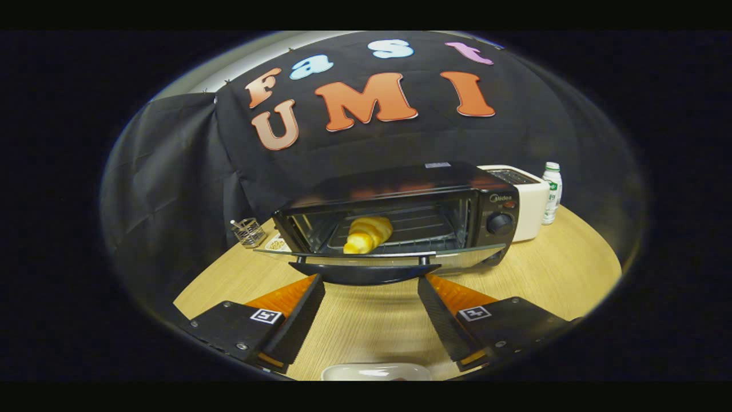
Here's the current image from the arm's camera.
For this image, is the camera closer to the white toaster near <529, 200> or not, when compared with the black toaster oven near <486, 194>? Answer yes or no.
No
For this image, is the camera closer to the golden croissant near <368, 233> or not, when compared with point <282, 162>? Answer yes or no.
Yes
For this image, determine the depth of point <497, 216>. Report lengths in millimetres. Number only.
204
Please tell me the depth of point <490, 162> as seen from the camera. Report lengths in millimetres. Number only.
641
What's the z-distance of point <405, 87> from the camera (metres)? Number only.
0.544
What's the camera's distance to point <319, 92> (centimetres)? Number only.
60.8
